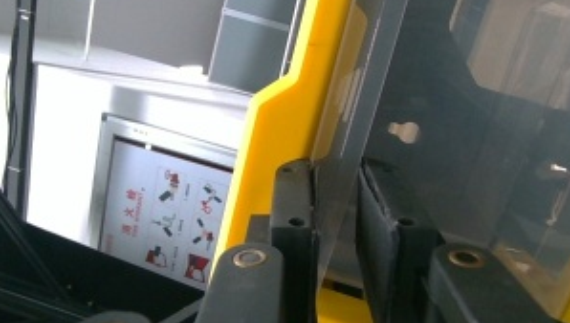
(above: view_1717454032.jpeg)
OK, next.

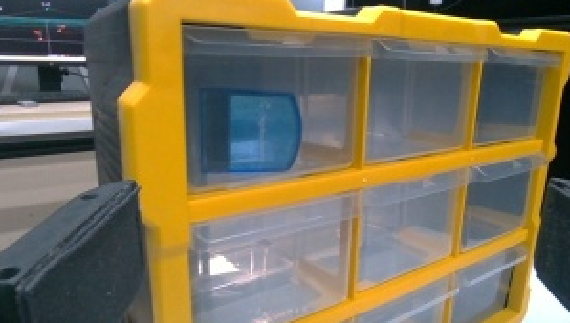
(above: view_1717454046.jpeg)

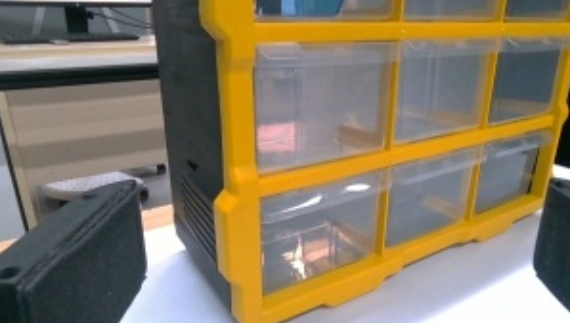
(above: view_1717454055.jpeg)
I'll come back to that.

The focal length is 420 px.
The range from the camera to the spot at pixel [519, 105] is 0.408 metres.
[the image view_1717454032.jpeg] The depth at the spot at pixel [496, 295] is 0.062 metres.
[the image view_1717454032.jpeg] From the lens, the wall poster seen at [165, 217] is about 1.504 metres away.
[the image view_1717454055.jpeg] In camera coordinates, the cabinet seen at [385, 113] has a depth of 0.312 metres.
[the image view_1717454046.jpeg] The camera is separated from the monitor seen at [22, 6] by 1.450 metres.
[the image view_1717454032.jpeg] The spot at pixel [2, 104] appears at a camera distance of 1.461 metres.
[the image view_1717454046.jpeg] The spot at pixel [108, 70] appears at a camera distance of 0.234 metres.
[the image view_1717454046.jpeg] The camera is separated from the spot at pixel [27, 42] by 1.463 metres.
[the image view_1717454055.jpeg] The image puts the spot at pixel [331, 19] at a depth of 0.267 metres.
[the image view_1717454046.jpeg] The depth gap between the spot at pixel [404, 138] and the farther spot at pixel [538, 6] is 0.846 metres.
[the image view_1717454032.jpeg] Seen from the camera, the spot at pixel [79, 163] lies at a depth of 1.513 metres.
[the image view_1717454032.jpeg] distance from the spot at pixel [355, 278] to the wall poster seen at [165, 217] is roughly 1.475 metres
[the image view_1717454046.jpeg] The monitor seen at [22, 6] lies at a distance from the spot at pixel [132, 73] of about 1.595 metres.
